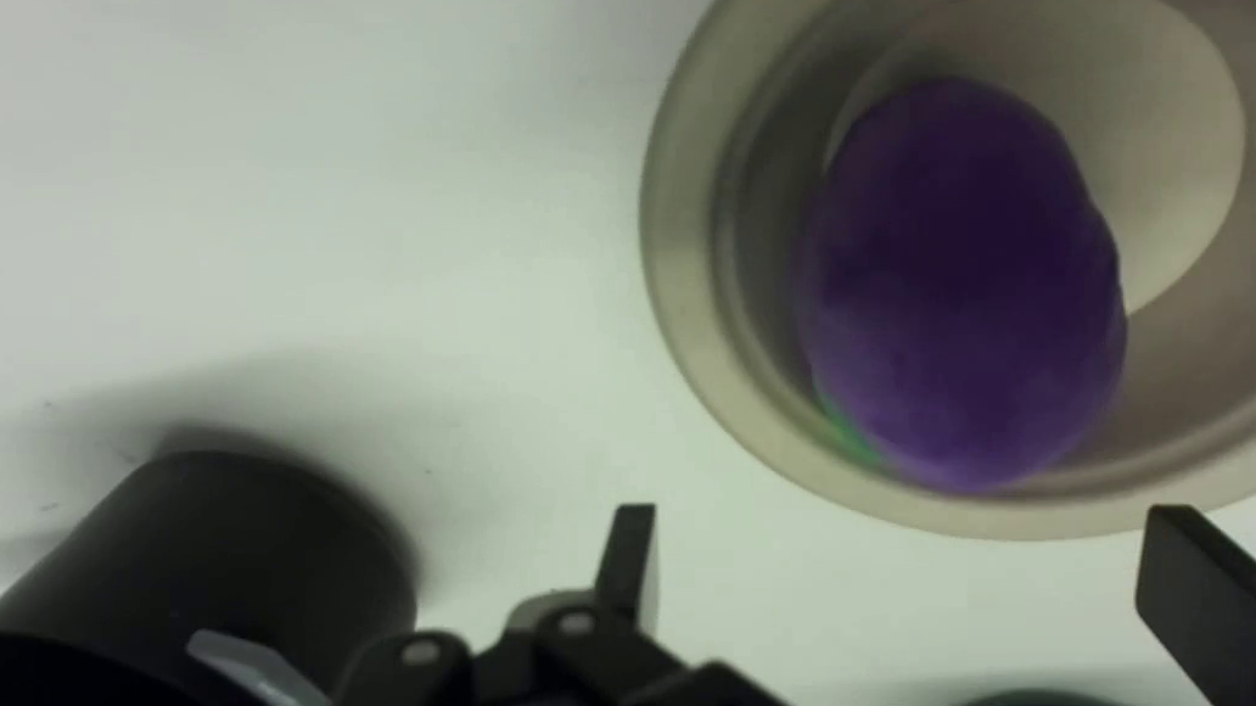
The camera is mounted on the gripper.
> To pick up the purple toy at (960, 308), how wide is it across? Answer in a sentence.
Side to side, the width of the purple toy at (960, 308) is about 0.058 m.
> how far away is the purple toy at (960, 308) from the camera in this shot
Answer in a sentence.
The purple toy at (960, 308) sits 0.151 m from the camera.
